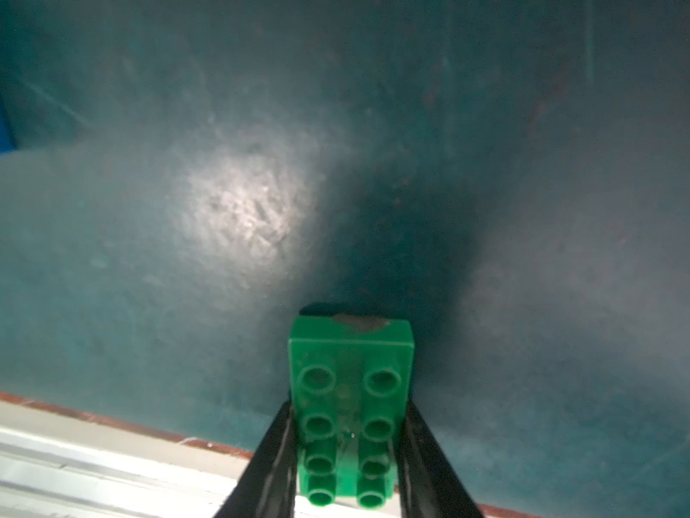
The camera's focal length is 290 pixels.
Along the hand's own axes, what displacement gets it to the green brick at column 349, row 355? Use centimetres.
right by 0.2 centimetres / up by 3.4 centimetres / back by 0.7 centimetres
